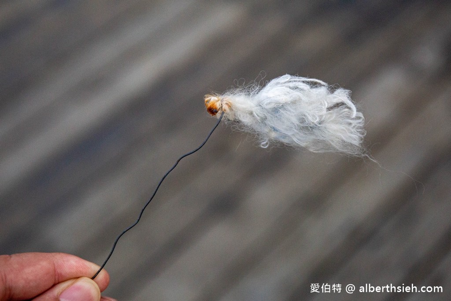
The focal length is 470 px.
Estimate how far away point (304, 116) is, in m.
0.168
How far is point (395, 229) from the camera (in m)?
0.224
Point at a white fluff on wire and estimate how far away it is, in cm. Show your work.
Pixel: (295, 113)
Edge pixels: (205, 97), (362, 127)
Size in pixels = sqrt((362 - 205)^2 + (127 - 97)^2) = 160 px
Actual size ≈ 5.8 cm
Distance from the camera = focal length * actual size / size in pixels = 470 * 5.8 / 160 = 17.0 cm
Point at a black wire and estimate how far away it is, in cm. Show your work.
Pixel: (153, 195)
Edge pixels: (91, 278), (222, 113)
Size in pixels = sqrt((222 - 91)^2 + (278 - 113)^2) = 211 px
Actual size ≈ 7.4 cm
Distance from the camera = focal length * actual size / size in pixels = 470 * 7.4 / 211 = 16.5 cm
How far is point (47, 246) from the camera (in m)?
0.218
